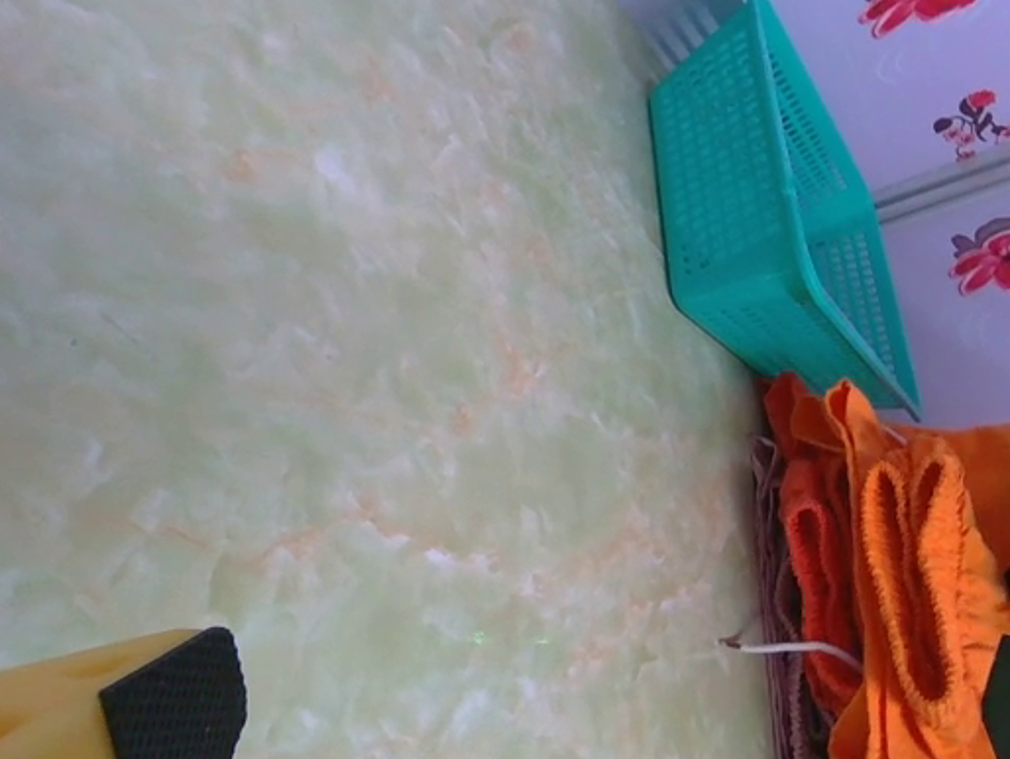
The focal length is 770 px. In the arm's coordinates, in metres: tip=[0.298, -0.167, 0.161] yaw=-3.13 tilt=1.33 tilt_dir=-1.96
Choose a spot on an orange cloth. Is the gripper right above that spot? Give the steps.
Orange cloth: at (944, 508)
Going straight down, the gripper lands at: (16, 721)
Gap right in the image ≈ 0.381 m
Gap up in the image ≈ 0.171 m
Image right, in the arm's axes = (cos(yaw), sin(yaw)) = (cos(-3.13), sin(-3.13)) = (-1.000, -0.012)
Image up, in the arm's axes = (-sin(yaw), cos(yaw)) = (0.012, -1.000)
Move = gap right × image right + gap up × image up = 0.381 × (-1.000, -0.012) + 0.171 × (0.012, -1.000) = (-0.379, -0.176) m
Goal = tip + move = (0.298, -0.167) + (-0.379, -0.176) = (-0.081, -0.343) m
Distance to move = √((-0.379)² + (-0.176)²) = 0.418 m
Lined up (within 0.02 m)? 0.418 ≥ 0.02, so no
